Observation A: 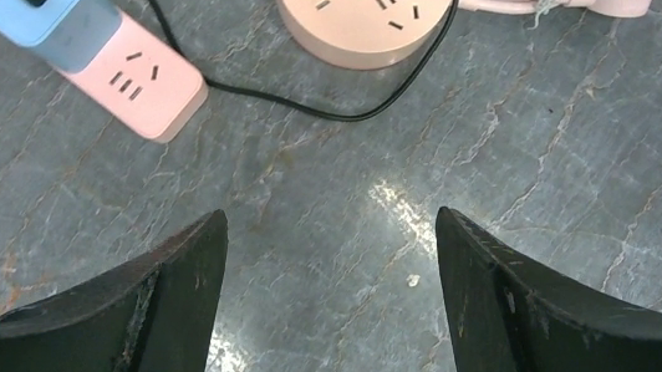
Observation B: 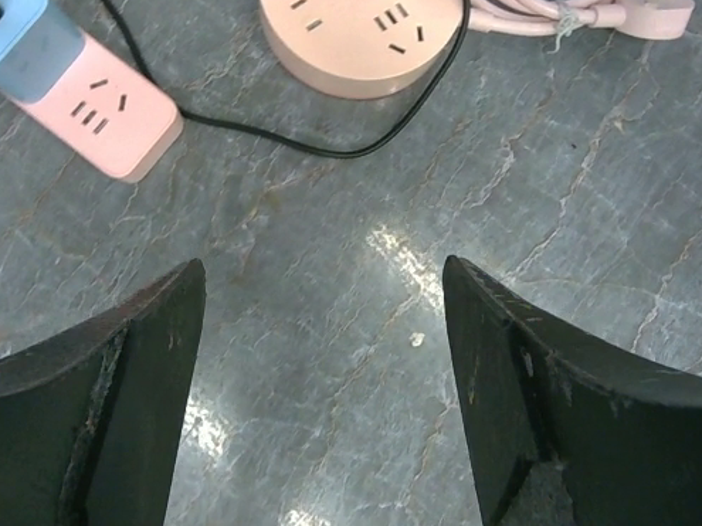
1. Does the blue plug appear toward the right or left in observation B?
left
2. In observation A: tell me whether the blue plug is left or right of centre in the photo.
left
